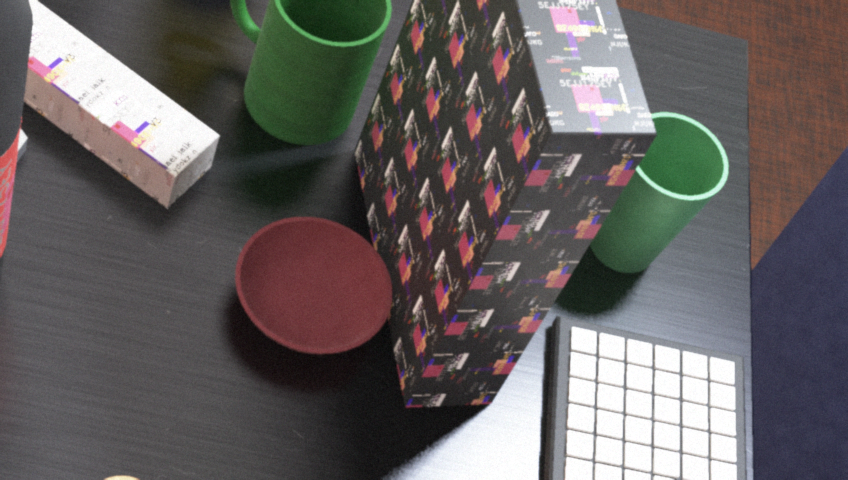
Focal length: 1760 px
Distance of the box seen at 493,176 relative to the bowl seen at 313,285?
217mm
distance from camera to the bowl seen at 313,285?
1114mm
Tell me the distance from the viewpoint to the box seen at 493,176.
935mm
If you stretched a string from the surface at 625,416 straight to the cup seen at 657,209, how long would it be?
132mm
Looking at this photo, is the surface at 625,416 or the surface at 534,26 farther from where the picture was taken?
The surface at 625,416
